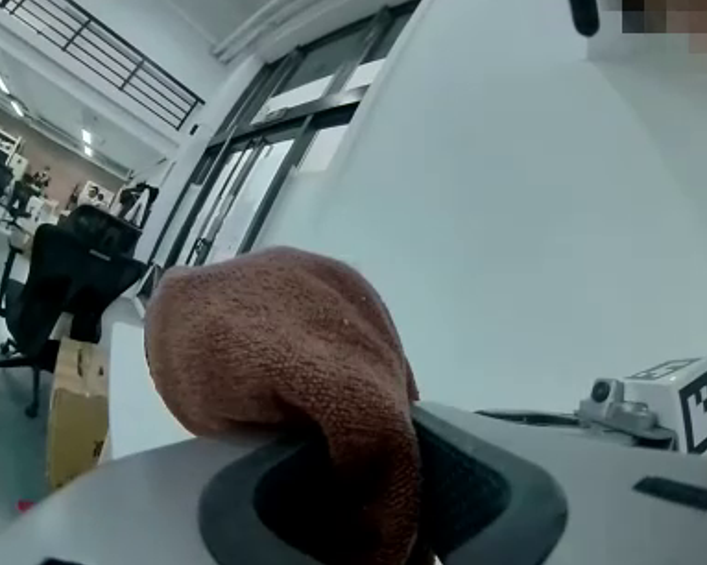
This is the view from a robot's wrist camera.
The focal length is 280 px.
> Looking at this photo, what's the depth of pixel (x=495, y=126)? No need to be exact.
approximately 1.0 meters
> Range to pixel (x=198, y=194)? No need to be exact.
approximately 3.3 meters
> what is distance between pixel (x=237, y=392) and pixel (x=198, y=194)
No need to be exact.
approximately 4.0 meters
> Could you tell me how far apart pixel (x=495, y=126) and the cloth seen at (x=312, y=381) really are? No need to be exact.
approximately 1.3 meters
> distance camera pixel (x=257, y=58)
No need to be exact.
approximately 4.1 meters
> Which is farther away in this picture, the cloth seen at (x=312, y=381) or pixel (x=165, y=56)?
pixel (x=165, y=56)
